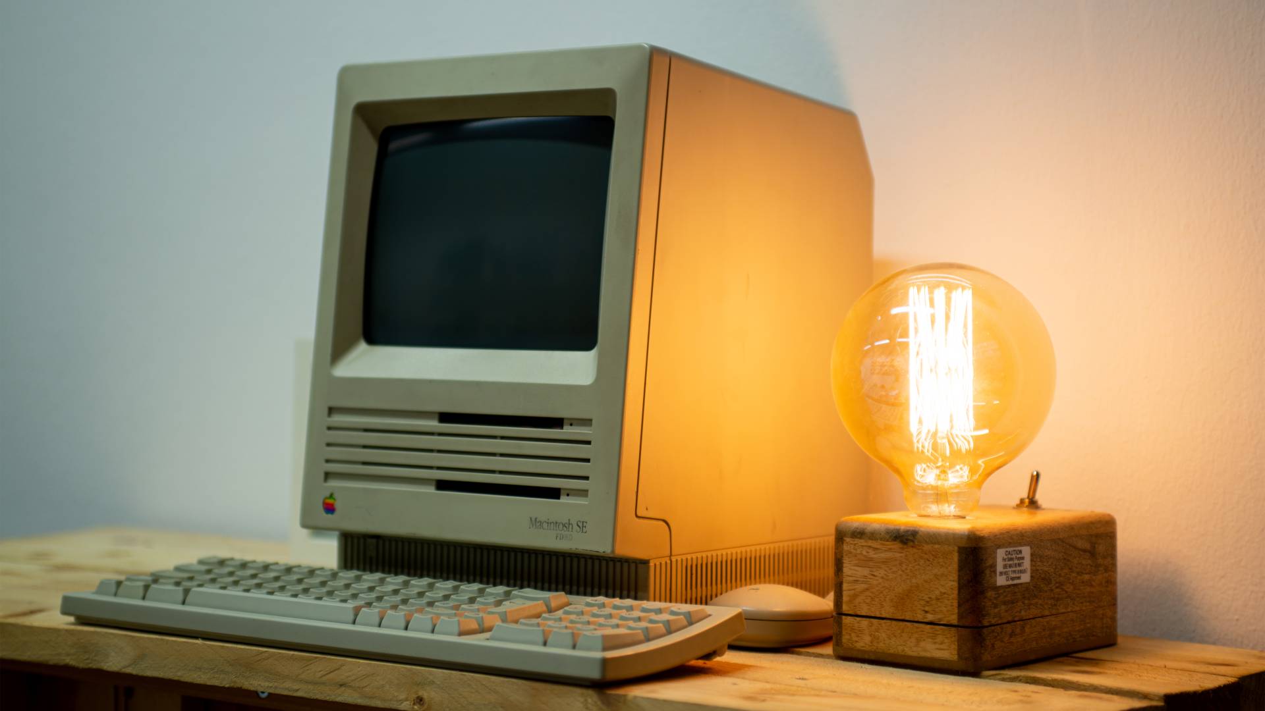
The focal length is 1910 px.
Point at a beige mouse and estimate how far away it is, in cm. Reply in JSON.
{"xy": [778, 615], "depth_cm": 111.9}
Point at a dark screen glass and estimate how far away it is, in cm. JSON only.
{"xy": [489, 233], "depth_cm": 121.6}
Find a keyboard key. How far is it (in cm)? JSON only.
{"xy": [271, 605], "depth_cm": 107.9}
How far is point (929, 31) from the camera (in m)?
1.36
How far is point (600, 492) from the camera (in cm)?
111.8
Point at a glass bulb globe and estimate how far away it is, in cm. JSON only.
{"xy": [943, 380], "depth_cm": 109.8}
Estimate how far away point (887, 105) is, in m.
1.38
